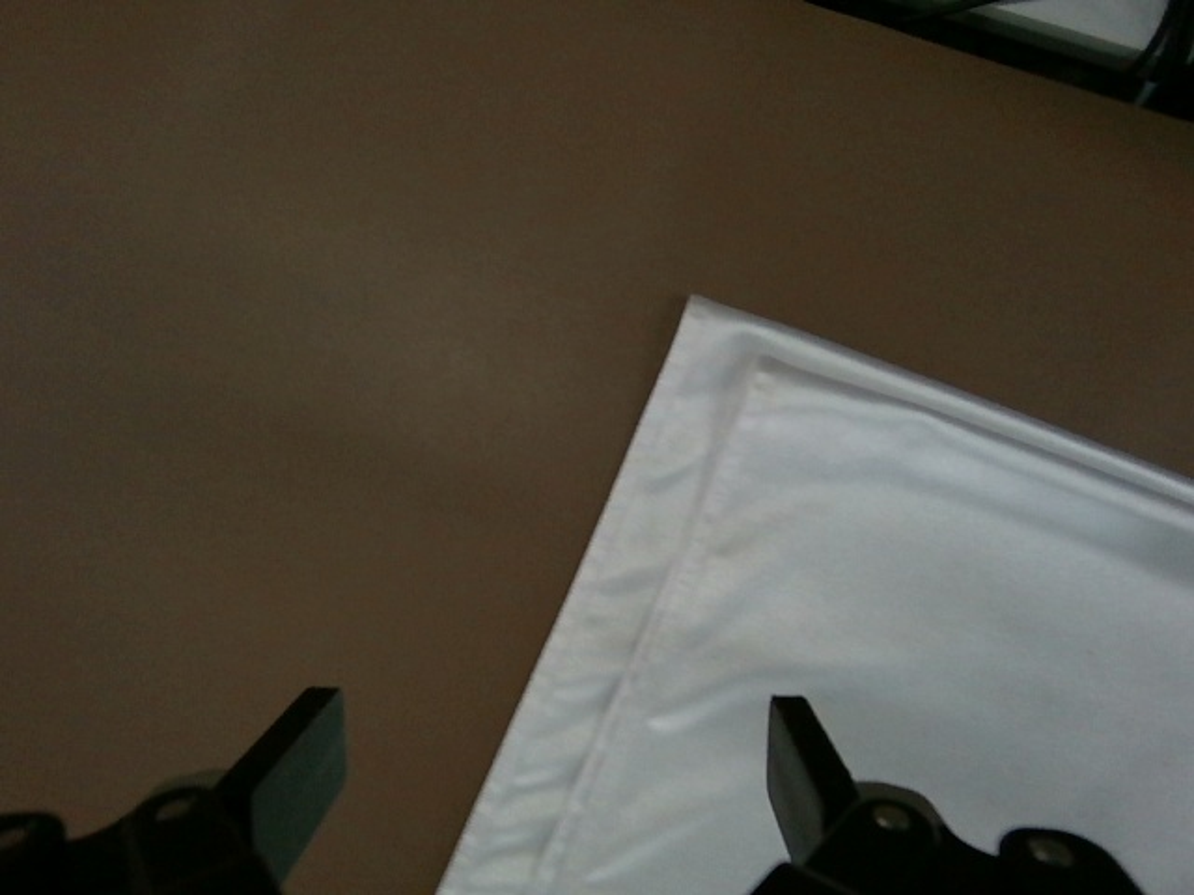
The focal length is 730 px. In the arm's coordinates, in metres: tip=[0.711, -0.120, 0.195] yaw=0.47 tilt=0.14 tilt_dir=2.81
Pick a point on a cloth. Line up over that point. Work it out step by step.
Cloth: pixel (933, 616)
Going straight down, the gripper lands at: (621, 586)
Error right in the picture ≈ 0.148 m
Error up in the picture ≈ -0.015 m
Picture right, in the arm's axes = (cos(yaw), sin(yaw)) = (cos(0.47), sin(0.47)) = (0.892, 0.453)
Picture up, in the arm's axes = (-sin(yaw), cos(yaw)) = (-0.453, 0.892)
Move = error right × picture right + error up × picture up = 0.148 × (0.892, 0.453) + (-0.015) × (-0.453, 0.892) = (0.139, 0.054) m
New position = tip + move = (0.711, -0.120) + (0.139, 0.054) = (0.850, -0.066) m
Distance to move = √(0.139² + 0.054²) = 0.149 m
Lined up before moving (within 0.02 m)? 0.149 ≥ 0.02, so no
